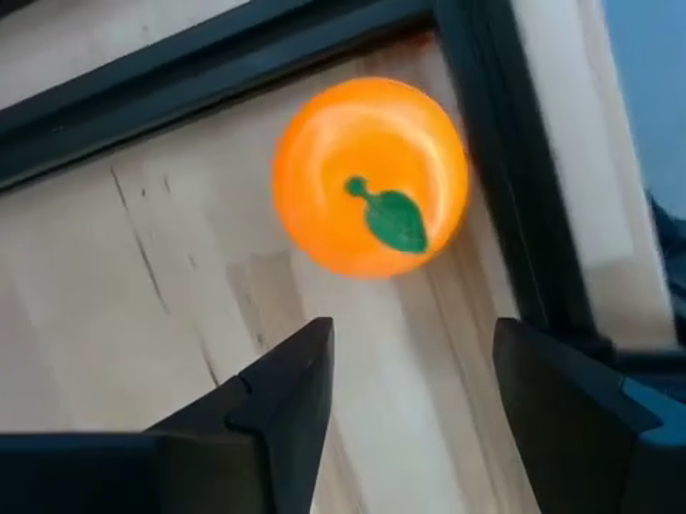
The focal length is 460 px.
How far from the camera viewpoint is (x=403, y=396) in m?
0.165

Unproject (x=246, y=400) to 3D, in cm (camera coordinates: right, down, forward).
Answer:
(-1.3, 2.0, 6.6)

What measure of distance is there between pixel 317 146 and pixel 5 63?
0.132 meters

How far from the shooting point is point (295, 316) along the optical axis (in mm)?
168

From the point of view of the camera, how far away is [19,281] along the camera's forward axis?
0.191m

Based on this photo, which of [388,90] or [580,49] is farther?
[580,49]

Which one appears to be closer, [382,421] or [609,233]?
[609,233]

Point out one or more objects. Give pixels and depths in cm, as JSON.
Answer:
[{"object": "orange toy fruit", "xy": [370, 174], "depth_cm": 10.6}]

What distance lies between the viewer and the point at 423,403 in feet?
0.536

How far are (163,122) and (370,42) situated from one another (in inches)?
2.67

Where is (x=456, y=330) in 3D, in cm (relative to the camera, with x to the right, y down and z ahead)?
(3.9, 2.5, 15.5)

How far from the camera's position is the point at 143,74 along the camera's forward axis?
13.8 cm

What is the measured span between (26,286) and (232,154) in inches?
4.06

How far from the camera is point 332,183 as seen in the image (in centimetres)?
10.7

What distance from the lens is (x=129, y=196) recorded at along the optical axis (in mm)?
173

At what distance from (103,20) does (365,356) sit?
0.463 feet

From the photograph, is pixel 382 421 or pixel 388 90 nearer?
pixel 388 90

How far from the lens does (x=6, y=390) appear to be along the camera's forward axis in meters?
0.204
